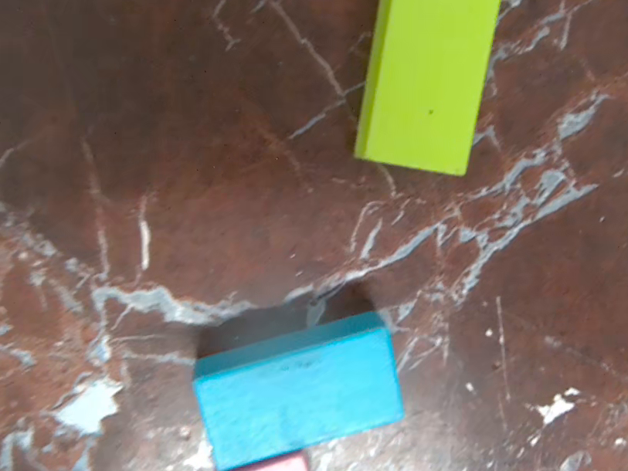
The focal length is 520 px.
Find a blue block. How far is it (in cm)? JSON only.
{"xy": [307, 387], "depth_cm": 15.5}
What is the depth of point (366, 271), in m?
0.17
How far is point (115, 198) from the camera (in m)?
0.15
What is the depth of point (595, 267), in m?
0.17
